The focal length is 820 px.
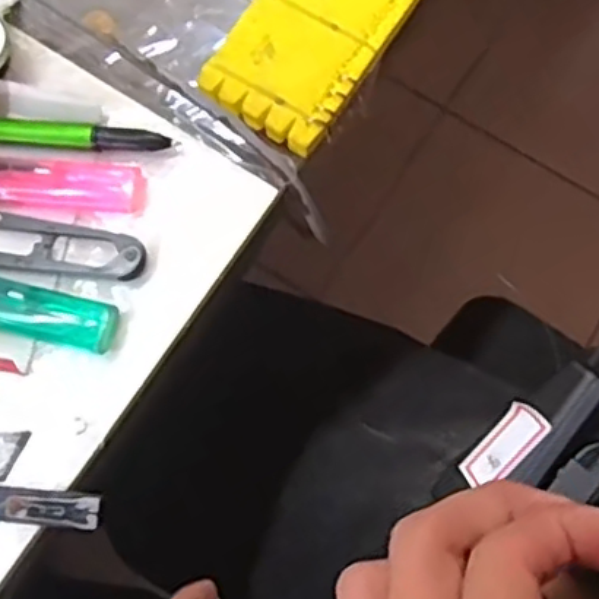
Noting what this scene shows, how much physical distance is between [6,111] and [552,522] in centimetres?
25.8

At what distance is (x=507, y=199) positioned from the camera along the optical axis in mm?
1059

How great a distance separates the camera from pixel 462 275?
1.10 m

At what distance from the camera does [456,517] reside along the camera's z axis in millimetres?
212

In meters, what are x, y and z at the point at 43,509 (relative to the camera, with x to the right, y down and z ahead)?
(-0.088, 0.072, 0.294)

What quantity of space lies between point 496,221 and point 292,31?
2.591 feet

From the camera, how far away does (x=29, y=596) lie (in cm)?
43.5

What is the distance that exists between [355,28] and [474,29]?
778 millimetres

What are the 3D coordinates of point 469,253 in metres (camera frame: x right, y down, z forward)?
(0.229, -0.063, 1.092)

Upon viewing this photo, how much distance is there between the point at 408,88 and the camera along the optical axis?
1.03 meters

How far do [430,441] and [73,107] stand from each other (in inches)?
8.98

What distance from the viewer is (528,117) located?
103.9 cm

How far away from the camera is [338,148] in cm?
105.9

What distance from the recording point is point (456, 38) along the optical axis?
40.79 inches

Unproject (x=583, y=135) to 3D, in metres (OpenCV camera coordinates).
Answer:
(0.367, -0.213, 1.034)

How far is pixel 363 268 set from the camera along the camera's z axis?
1.10m

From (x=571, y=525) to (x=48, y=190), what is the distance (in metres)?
0.23
